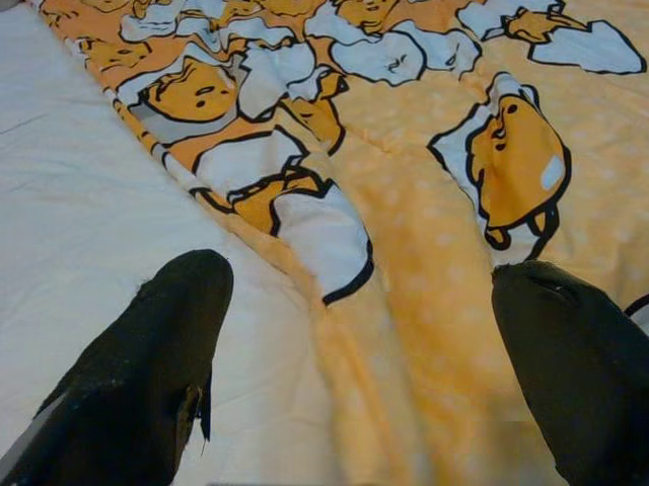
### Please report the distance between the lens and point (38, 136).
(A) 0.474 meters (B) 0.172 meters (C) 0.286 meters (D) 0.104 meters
A

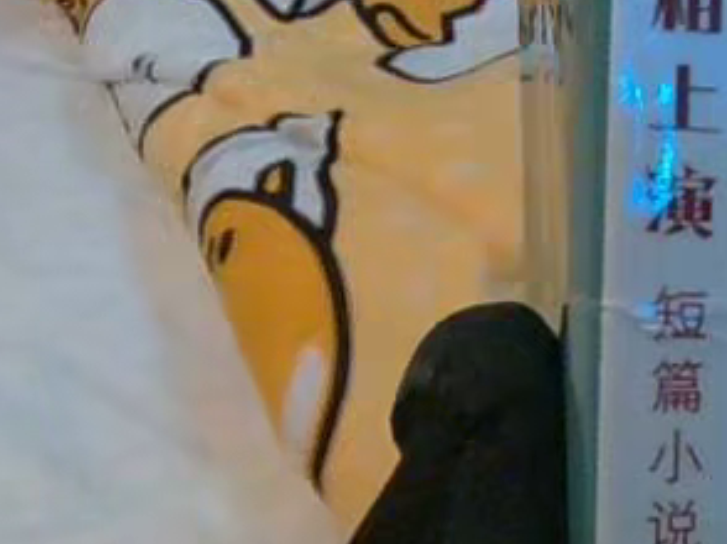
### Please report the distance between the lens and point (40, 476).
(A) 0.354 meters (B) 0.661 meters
A

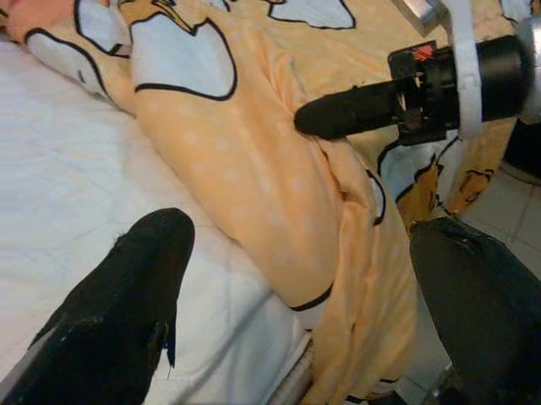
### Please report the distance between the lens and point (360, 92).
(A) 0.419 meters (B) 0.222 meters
B

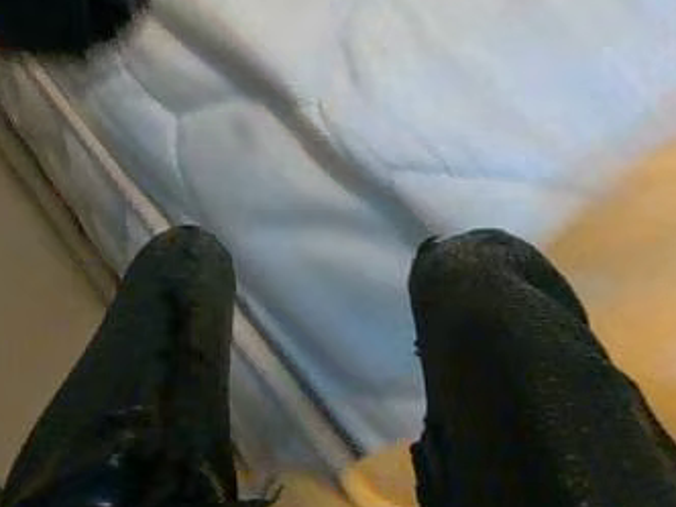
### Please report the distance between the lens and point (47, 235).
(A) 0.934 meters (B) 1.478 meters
A

